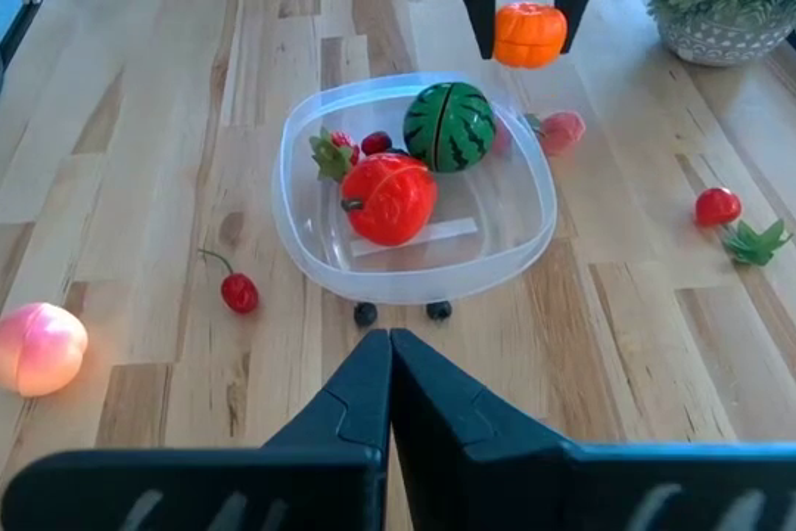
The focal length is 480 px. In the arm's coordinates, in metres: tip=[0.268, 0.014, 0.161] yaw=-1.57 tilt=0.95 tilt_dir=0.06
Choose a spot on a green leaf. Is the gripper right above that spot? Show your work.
Green leaf: pixel (752, 238)
Where the gripper would land: (395, 484)
Error right in the picture ≈ 0.241 m
Error up in the picture ≈ 0.144 m
Picture right, in the arm's axes = (cos(yaw), sin(yaw)) = (cos(-1.57), sin(-1.57)) = (0.001, -1.000)
Picture up, in the arm's axes = (-sin(yaw), cos(yaw)) = (1.000, 0.001)
Move = error right * picture right + error up * picture up = 0.241 * (0.001, -1.000) + 0.144 * (1.000, 0.001) = (0.144, -0.241) m
Target = tip + move = (0.268, 0.014) + (0.144, -0.241) = (0.412, -0.227) m
Length of the move = sqrt(0.144^2 + (-0.241)^2) = 0.281 m
Lined up (within 0.02 m)? 0.281 >= 0.02, so no
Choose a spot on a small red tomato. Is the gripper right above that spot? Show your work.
Small red tomato: pixel (717, 207)
Where the gripper would land: (395, 484)
Error right in the picture ≈ 0.222 m
Error up in the picture ≈ 0.164 m
Picture right, in the arm's axes = (cos(yaw), sin(yaw)) = (cos(-1.57), sin(-1.57)) = (0.001, -1.000)
Picture up, in the arm's axes = (-sin(yaw), cos(yaw)) = (1.000, 0.001)
Move = error right * picture right + error up * picture up = 0.222 * (0.001, -1.000) + 0.164 * (1.000, 0.001) = (0.164, -0.222) m
Target = tip + move = (0.268, 0.014) + (0.164, -0.222) = (0.432, -0.208) m
Length of the move = sqrt(0.164^2 + (-0.222)^2) = 0.276 m
Lined up (within 0.02 m)? 0.276 >= 0.02, so no
